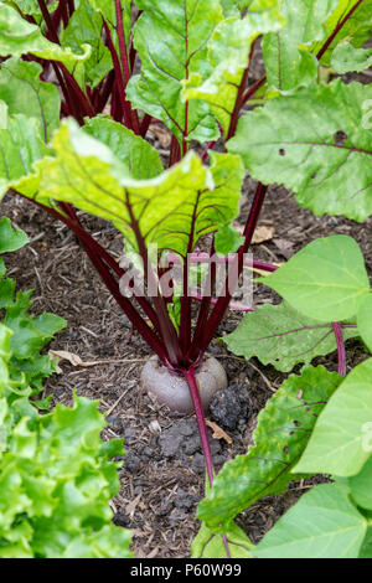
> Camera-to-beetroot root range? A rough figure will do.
87 cm.
